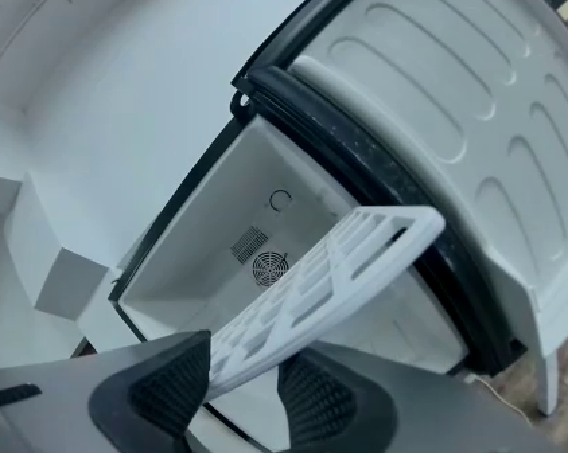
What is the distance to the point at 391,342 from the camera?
339 mm

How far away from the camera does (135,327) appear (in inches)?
10.28

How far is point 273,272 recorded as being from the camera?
427mm

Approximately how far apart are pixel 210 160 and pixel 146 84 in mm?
901

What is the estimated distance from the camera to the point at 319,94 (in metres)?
0.154

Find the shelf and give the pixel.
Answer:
(329, 282)

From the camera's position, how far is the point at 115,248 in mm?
626

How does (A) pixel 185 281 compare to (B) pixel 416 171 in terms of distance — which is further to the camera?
(A) pixel 185 281

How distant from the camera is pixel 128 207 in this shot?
25.21 inches

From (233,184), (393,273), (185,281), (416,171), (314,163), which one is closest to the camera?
(393,273)

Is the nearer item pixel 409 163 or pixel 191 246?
pixel 409 163

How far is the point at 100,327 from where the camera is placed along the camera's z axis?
0.571 meters

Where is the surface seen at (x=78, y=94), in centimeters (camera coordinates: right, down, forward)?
(-110.1, -79.3, 67.3)

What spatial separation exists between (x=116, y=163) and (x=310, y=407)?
0.978 m

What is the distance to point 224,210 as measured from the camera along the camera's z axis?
325mm

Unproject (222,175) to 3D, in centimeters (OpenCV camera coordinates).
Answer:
(-7.4, -6.4, 23.9)

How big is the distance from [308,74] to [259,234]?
0.327 meters

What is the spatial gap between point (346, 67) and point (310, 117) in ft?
0.191
